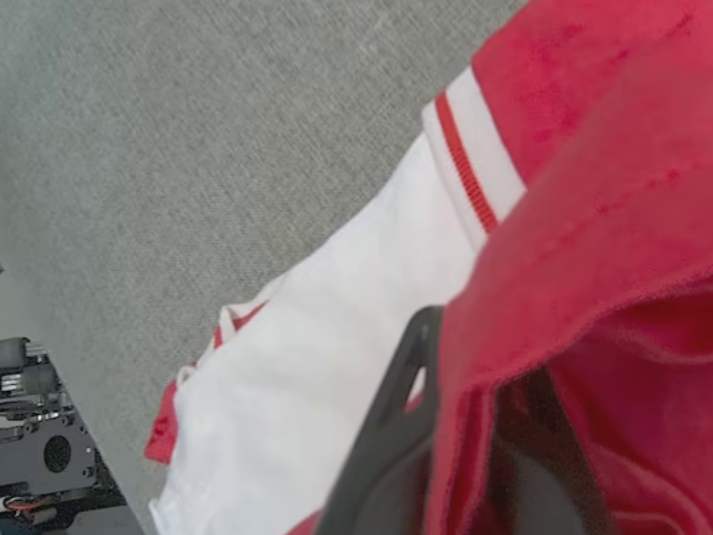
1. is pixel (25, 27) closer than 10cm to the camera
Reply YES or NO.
NO
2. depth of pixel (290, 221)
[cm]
It's 18.5cm away.
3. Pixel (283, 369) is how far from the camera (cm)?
Around 16.4cm.
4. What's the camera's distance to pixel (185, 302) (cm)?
About 20.4cm from the camera.
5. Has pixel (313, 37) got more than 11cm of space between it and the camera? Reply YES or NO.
YES
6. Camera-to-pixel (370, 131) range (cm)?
17.5cm.
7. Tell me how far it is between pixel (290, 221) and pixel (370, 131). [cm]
Around 3.3cm.
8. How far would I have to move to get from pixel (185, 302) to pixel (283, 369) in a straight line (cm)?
The distance is about 5.3cm.
